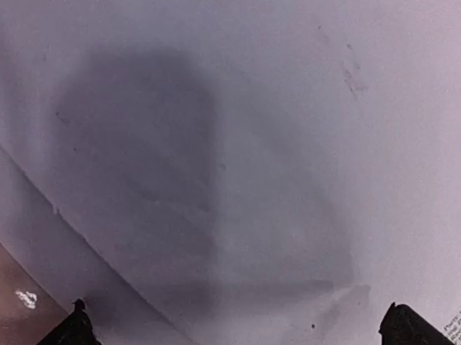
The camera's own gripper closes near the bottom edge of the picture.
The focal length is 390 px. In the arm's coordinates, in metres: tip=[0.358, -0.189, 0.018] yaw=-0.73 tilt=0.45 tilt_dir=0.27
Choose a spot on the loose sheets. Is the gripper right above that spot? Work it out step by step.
Loose sheets: at (300, 93)
Spot straight below the gripper: (228, 312)
Error right in the picture ≈ 0.020 m
Error up in the picture ≈ 0.061 m
Picture right, in the arm's axes = (cos(yaw), sin(yaw)) = (cos(-0.73), sin(-0.73)) = (0.745, -0.667)
Picture up, in the arm's axes = (-sin(yaw), cos(yaw)) = (0.667, 0.745)
Move = error right * picture right + error up * picture up = 0.020 * (0.745, -0.667) + 0.061 * (0.667, 0.745) = (0.056, 0.032) m
New position = tip + move = (0.358, -0.189) + (0.056, 0.032) = (0.414, -0.157) m
Length of the move = sqrt(0.056^2 + 0.032^2) = 0.064 m
Lined up (within 0.02 m)? 0.064 >= 0.02, so no
